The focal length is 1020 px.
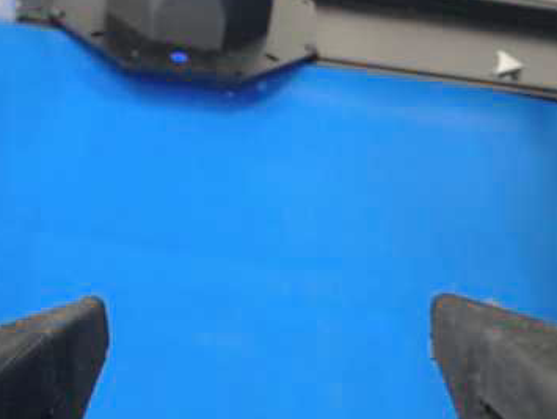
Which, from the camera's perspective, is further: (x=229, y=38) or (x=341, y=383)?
(x=229, y=38)

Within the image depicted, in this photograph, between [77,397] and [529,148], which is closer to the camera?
[77,397]

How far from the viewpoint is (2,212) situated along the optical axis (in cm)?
59.2

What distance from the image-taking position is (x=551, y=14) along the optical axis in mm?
898

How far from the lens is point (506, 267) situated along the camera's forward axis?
628mm

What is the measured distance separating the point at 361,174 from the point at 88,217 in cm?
18.5

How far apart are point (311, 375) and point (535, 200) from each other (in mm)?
238

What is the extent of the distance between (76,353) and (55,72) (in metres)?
0.596

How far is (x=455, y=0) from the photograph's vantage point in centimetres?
88.7

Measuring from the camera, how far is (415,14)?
2.852 ft

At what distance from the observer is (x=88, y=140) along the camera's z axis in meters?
0.661

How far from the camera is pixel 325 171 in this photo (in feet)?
2.213

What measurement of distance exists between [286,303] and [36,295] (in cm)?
13.7

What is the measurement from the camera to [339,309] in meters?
0.577

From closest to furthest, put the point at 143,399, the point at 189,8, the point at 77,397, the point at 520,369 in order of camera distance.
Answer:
1. the point at 520,369
2. the point at 77,397
3. the point at 143,399
4. the point at 189,8

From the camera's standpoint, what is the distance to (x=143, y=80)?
0.722 metres

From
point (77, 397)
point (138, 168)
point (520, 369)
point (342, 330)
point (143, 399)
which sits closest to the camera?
point (520, 369)

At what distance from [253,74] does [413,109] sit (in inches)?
4.71

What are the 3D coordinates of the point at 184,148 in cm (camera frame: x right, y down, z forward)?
(-6.2, -4.0, 67.2)

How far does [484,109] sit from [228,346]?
323mm

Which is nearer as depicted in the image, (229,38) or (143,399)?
(143,399)

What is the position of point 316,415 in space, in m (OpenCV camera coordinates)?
(0.019, 0.105, 0.514)

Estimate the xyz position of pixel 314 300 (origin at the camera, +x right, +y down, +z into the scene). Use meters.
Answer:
(0.021, 0.052, 0.579)
